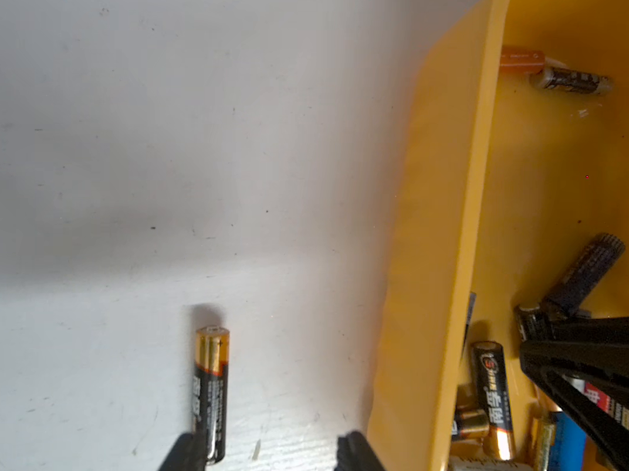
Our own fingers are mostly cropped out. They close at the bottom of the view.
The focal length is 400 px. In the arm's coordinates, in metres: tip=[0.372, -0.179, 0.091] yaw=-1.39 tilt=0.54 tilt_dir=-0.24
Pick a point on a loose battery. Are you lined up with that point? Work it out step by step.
Loose battery: pixel (212, 389)
Where the gripper would land: (235, 362)
Offset right in the image ≈ -0.009 m
Offset up in the image ≈ -0.009 m
Image right, in the arm's axes = (cos(yaw), sin(yaw)) = (cos(-1.39), sin(-1.39)) = (0.180, -0.984)
Image up, in the arm's axes = (-sin(yaw), cos(yaw)) = (0.984, 0.180)
Move = offset right · image right + offset up · image up = -0.009 · (0.180, -0.984) + (-0.009) · (0.984, 0.180) = (-0.010, 0.007) m
Goal = tip + move = (0.372, -0.179) + (-0.010, 0.007) = (0.362, -0.172) m
Length of the move = √((-0.010)² + 0.007²) = 0.012 m
Lined up (within 0.02 m)? 0.012 < 0.02, so yes
